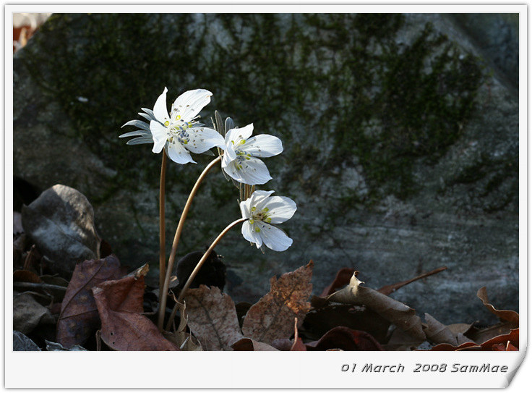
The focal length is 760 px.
A string stretched from the white flower located at (177, 127) to the large gray rock located at (335, 126) would measure 0.114 meters.
The length of the slender flower stem located at (176, 242) is about 0.060 meters.
Measured along its longest side, the flower cluster is about 0.059 meters.
A gripper closing on the white flower located at (177, 127) needs an opening of about 0.029 meters.
